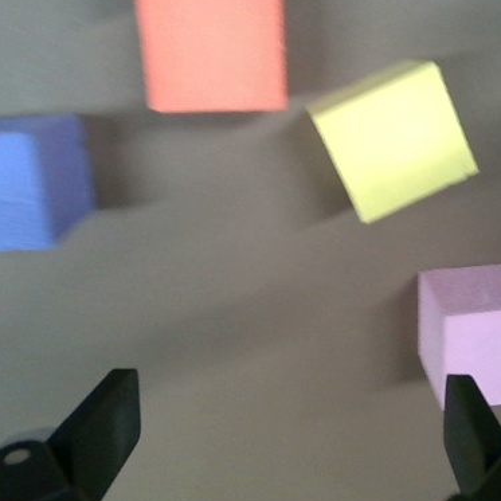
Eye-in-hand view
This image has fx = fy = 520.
[request] Which direction, right or left, gets the pink block at pixel <484, 319> over to the orange cube at pixel <211, 28>? Answer in JSON.
[reply] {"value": "left"}
[request] Tell me the move, in the camera's own directions (left/right, up/down, forward/back), that brings the pink block at pixel <484, 319> to where the purple block at pixel <6, 183> is. [millimeters] Count left and down and forward as positive. Answer in JSON.
[reply] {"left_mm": 242, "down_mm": -74, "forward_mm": -42}
[request] From the purple block at pixel <6, 183>, in which camera directions and by how much does the yellow cube at pixel <391, 130> lie? Left/right, up/down, forward/back please. [millimeters] Count left and down and forward as positive. Answer in JSON.
[reply] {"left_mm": -185, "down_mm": -26, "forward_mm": 7}
[request] In the image, should the orange cube at pixel <211, 28> move up or down to reach the yellow cube at pixel <391, 130>? Answer in JSON.
[reply] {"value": "down"}
